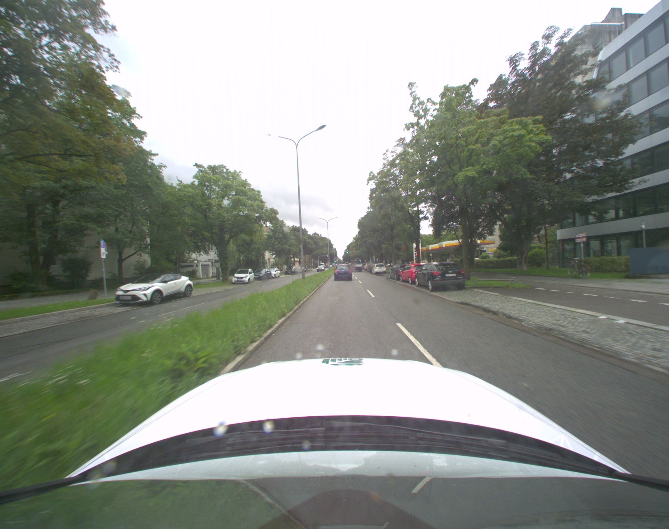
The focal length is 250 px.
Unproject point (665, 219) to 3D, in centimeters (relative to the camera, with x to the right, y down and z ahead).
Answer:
(2545, -337, 1954)

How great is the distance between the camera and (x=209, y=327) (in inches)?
176

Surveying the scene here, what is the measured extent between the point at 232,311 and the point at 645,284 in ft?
49.6

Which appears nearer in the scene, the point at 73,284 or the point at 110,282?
the point at 73,284

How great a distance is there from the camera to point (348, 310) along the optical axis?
27.0ft

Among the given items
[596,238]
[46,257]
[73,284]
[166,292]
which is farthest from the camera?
[596,238]

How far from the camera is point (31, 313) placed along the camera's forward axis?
9.74 metres

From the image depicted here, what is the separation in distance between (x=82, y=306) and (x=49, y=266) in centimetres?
1150

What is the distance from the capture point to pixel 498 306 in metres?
8.53

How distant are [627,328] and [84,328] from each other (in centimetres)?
1386

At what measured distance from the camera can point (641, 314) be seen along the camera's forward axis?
6.12 metres

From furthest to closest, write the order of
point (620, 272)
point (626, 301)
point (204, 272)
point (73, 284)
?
1. point (204, 272)
2. point (73, 284)
3. point (620, 272)
4. point (626, 301)

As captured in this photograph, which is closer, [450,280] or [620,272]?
[450,280]

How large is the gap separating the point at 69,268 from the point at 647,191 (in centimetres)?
4767

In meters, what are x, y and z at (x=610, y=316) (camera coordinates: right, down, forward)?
(6.77, 1.31, 6.25)

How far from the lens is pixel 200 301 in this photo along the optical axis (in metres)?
12.6

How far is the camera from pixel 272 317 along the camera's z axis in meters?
6.03

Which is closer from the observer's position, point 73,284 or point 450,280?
point 450,280

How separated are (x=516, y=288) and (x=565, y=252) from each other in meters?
24.3

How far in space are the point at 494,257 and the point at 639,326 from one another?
37.9m

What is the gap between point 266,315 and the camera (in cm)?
576

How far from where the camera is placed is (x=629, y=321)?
18.7 feet

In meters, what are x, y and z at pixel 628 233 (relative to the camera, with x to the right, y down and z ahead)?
(25.62, -2.58, 22.16)
